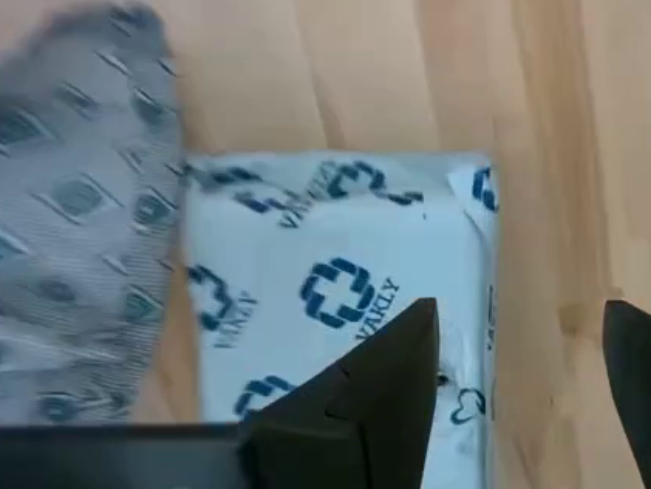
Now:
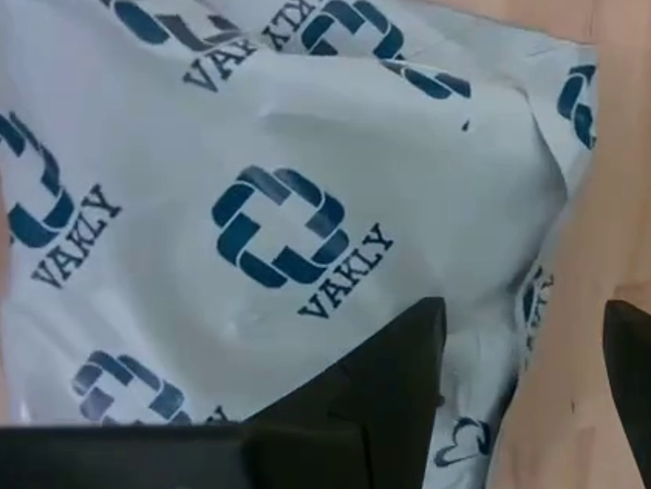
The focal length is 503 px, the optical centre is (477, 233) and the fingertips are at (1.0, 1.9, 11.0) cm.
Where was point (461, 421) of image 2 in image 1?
[462, 390]
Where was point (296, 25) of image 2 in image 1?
[322, 184]
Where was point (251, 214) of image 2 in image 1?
[319, 291]
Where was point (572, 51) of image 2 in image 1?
[476, 163]
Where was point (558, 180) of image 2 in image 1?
[479, 234]
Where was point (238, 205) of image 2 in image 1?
[312, 287]
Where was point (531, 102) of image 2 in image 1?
[456, 195]
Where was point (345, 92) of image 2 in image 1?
[357, 212]
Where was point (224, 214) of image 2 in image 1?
[306, 293]
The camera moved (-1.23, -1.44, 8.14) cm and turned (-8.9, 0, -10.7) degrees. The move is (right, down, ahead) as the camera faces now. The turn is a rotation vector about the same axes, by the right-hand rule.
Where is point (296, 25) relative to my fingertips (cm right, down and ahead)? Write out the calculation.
In image 1: (322, 184)
Lens distortion: small
Without the rotation = (322, 184) rotated by (8.9, 0, 10.7) degrees = (337, 74)
Shift in y = 74 - 25 = 49 px
Pixels from centre = 74 - 233 = -159 px
Depth = (focal length * move down - pixels from centre * move ahead) / shift = (503 * (-1.44) - (-159) * 8.14) / 49 = (-724.32 - (-1294.26)) / 49 = 569.94 / 49 = 11.6 cm
Right of the camera = (x - centre x) * depth / focal length = (296 - 477) * 11.6 / 503 = -4.2 cm
Down from the camera = (y - centre y) * depth / focal length = (25 - 233) * 11.6 / 503 = -4.8 cm
Offset = (right, down, depth) - fingertips = (-4.2, -4.8, 11.6) - (1.0, 1.9, 11.0) = (-5.2, -6.7, 0.6) cm
Between the fingers? no
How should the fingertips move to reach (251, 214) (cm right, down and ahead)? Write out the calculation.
In image 1: (319, 291)
Lens distortion: small
Without the rotation = (319, 291) rotated by (8.9, 0, 10.7) degrees = (318, 183)
Shift in x = 318 - 251 = 67 px
Pixels from centre = 318 - 477 = -159 px
Depth = (focal length * move right - pixels from centre * move ahead) / shift = (503 * (-1.23) - (-159) * 8.14) / 67 = (-618.69 - (-1294.26)) / 67 = 675.57 / 67 = 10.1 cm
Right of the camera = (x - centre x) * depth / focal length = (251 - 477) * 10.1 / 503 = -4.5 cm
Down from the camera = (y - centre y) * depth / focal length = (214 - 233) * 10.1 / 503 = -0.4 cm
Offset = (right, down, depth) - fingertips = (-4.5, -0.4, 10.1) - (1.0, 1.9, 11.0) = (-5.5, -2.3, -0.9) cm
Between the fingers? no
